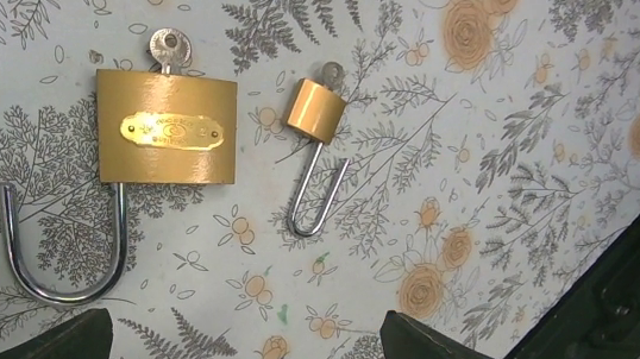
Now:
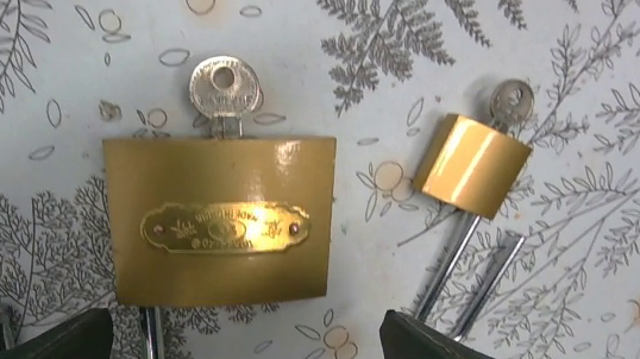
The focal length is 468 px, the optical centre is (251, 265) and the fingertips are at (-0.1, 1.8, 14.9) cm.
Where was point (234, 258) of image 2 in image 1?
[178, 151]
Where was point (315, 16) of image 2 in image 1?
[221, 15]
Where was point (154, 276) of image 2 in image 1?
[126, 160]
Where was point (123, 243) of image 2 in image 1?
[106, 136]
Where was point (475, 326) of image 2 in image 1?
[327, 223]
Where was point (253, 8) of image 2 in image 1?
[186, 6]
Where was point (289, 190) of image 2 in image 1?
[211, 110]
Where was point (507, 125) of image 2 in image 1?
[332, 89]
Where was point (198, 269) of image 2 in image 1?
[155, 157]
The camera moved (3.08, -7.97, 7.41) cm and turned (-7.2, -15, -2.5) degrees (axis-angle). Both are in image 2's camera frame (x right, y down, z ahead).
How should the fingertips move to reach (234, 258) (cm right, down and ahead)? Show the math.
In image 1: (178, 151)
Lens distortion: small
Corrected for the turn = (178, 151) rotated by (7.2, 15, 2.5) degrees = (308, 86)
Shift in y = 86 − 258 = -172 px
Pixels from centre = 86 − 265 = -179 px
Depth = (focal length × move down − pixels from centre × move ahead) / shift = (468 × (-7.97) − (-179) × 7.41) / (-172) = (-3729.96 − (-1326.39)) / (-172) = -2403.57 / (-172) = 14.0 cm
Right of the camera = (x − centre x) × depth / focal length = (234 − 251) × 14.0 / 468 = -0.5 cm
Down from the camera = (y − centre y) × depth / focal length = (258 − 265) × 14.0 / 468 = -0.2 cm
Offset = (right, down, depth) − fingertips = (-0.5, -0.2, 14.0) − (-0.1, 1.8, 14.9) = (-0.4, -2.0, -0.9) cm
If I closed now, would that point be between the fingertips? no
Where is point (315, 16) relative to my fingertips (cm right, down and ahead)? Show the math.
In image 1: (221, 15)
Lens distortion: small
Corrected for the turn = (221, 15) rotated by (7.2, 15, 2.5) degrees = (361, -72)
Shift in y = -72 − 16 = -88 px
Pixels from centre = -72 − 265 = -337 px
Depth = (focal length × move down − pixels from centre × move ahead) / shift = (468 × (-7.97) − (-337) × 7.41) / (-88) = (-3729.96 − (-2497.17)) / (-88) = -1232.79 / (-88) = 14.0 cm
Right of the camera ≈ 2.0 cm
Down from the camera ≈ -7.6 cm
Offset = (right, down, depth) − fingertips = (2.0, -7.6, 14.0) − (-0.1, 1.8, 14.9) = (2.1, -9.4, -0.9) cm
If I closed now, would that point be between the fingertips? no
